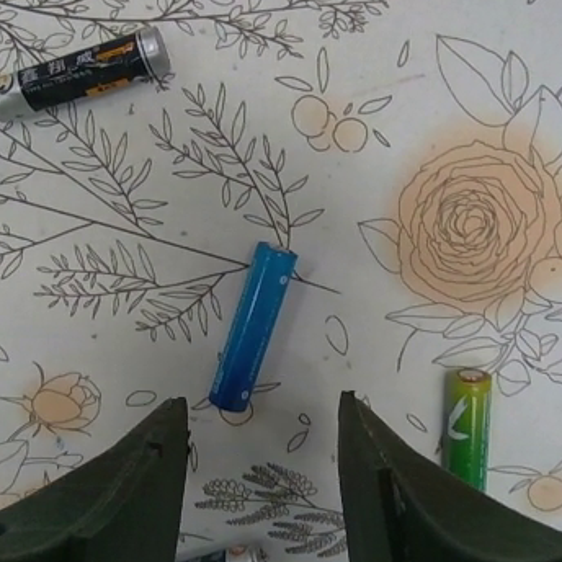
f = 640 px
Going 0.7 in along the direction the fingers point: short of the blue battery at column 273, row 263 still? Yes
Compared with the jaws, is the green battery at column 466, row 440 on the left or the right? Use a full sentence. To reach the green battery at column 466, row 440, the hand has to go right.
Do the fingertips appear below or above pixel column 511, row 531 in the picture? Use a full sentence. In the picture, the fingertips are above pixel column 511, row 531.
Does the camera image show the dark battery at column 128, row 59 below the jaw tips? No.
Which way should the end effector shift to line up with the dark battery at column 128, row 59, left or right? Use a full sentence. Relative to the gripper, the dark battery at column 128, row 59 is on the left.
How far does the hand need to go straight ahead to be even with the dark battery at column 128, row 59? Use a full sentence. The forward distance from the fingertips along the approach axis to the dark battery at column 128, row 59 is 2.2 in.
